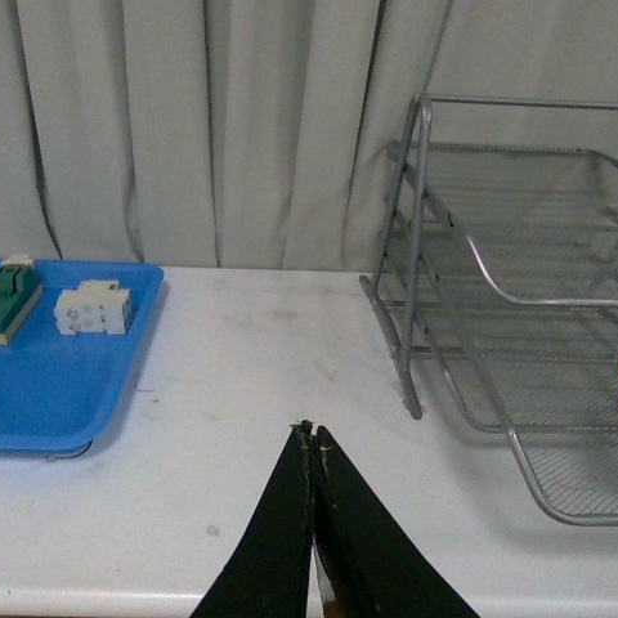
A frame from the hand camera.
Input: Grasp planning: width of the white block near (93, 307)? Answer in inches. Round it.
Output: 3 inches
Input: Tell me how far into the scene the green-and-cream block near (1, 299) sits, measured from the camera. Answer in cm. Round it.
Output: 60 centimeters
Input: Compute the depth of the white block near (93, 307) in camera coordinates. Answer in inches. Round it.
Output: 23 inches
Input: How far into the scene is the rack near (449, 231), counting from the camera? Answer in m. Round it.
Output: 0.43 meters
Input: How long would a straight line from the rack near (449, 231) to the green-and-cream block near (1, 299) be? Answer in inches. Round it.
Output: 20 inches
